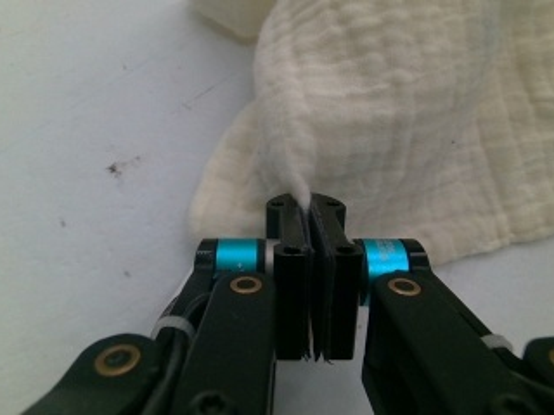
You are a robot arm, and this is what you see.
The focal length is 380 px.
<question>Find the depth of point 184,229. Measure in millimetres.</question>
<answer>Around 130 mm</answer>
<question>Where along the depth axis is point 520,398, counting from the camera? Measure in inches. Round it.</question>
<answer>Around 2 in</answer>
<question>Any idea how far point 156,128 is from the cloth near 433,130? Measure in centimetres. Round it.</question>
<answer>Around 11 cm</answer>
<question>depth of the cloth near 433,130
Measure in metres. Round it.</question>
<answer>Around 0.11 m</answer>
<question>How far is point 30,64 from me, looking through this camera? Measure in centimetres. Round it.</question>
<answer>Around 17 cm</answer>
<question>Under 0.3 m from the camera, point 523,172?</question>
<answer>Yes</answer>
